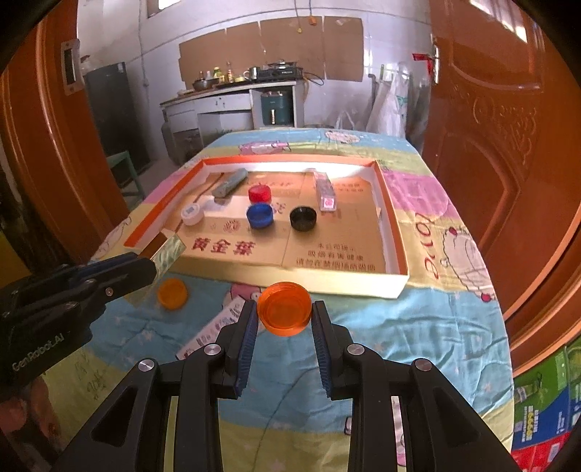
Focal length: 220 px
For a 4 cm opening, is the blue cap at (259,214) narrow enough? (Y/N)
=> Y.
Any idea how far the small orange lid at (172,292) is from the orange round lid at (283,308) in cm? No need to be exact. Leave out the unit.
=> 13
